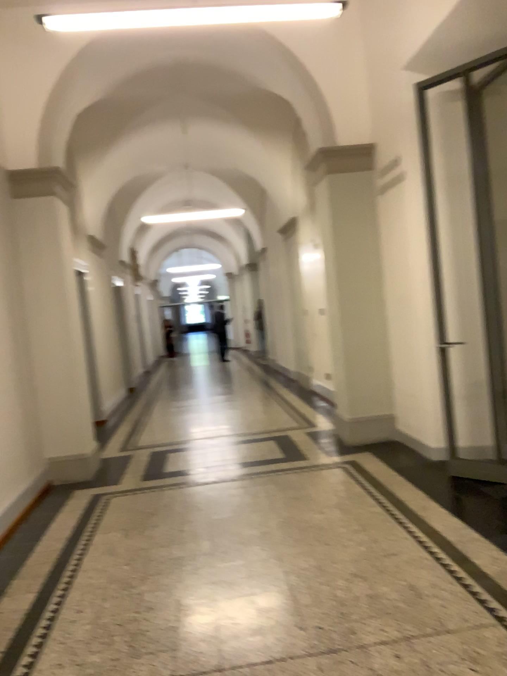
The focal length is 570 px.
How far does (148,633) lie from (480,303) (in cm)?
349

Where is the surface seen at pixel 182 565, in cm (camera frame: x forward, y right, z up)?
(339, -43, -136)

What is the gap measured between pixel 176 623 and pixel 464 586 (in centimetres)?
143

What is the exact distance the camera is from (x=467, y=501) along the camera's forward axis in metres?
3.94

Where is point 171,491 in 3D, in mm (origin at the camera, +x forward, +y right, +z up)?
(4891, -712, -1333)

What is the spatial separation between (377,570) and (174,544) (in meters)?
1.36

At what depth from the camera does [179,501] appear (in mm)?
4602

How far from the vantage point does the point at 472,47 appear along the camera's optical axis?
4.03 meters

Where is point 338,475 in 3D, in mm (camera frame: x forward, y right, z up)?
(4883, 716, -1195)

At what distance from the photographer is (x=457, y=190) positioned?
185 inches

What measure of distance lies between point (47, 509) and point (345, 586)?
2751 mm

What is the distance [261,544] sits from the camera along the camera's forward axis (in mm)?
3588

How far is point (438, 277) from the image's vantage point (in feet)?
14.9

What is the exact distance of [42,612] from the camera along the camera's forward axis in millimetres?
2979

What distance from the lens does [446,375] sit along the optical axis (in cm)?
464

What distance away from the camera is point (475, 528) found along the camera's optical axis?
350cm
